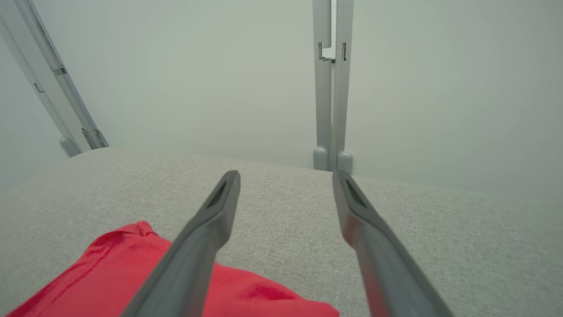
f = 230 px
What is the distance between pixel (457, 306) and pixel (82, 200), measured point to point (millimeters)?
455 millimeters.
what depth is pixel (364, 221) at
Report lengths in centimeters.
8.1 centimeters.
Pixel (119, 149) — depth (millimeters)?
492 millimeters.
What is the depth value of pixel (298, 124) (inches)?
24.9 inches.
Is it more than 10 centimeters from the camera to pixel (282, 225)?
Yep.
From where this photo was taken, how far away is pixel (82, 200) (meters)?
0.330 meters.
